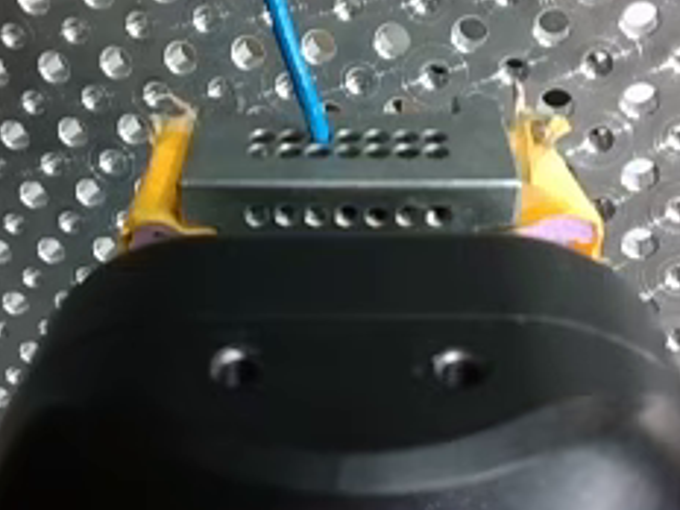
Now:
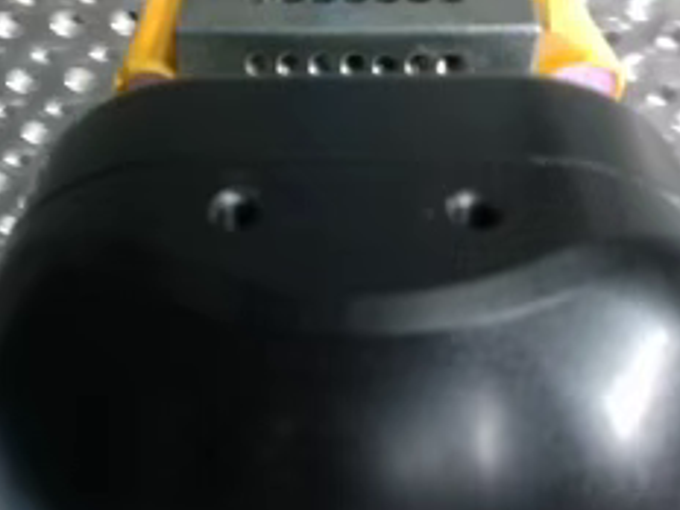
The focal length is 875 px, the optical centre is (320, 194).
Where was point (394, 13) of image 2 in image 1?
moved
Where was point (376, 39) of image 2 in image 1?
moved
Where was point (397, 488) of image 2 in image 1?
out of view
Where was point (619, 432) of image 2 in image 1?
moved
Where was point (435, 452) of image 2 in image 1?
out of view
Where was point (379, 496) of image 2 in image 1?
out of view
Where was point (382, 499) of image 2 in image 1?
out of view
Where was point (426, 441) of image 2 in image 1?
out of view
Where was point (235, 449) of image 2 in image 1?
moved
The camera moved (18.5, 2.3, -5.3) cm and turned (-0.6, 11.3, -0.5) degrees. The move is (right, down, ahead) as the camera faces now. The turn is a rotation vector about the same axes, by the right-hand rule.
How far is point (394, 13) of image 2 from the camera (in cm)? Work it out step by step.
In image 1: it moved, so can't triangulate
Depth by eye: about 11.9 cm
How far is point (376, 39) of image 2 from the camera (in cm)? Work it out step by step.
In image 1: it moved, so can't triangulate
Depth by eye: about 11.7 cm
